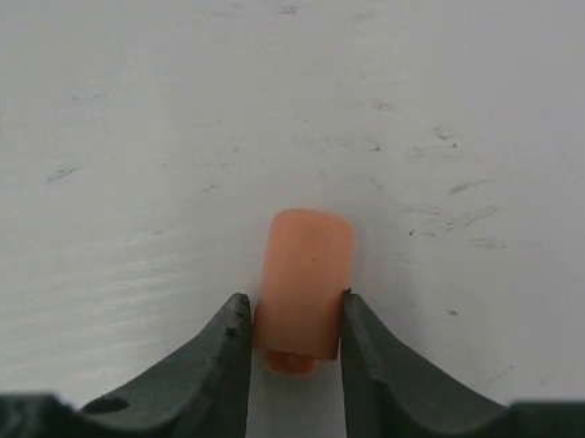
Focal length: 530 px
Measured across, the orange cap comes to 21 mm.
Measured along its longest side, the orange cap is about 45 mm.
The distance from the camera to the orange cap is 141 mm.
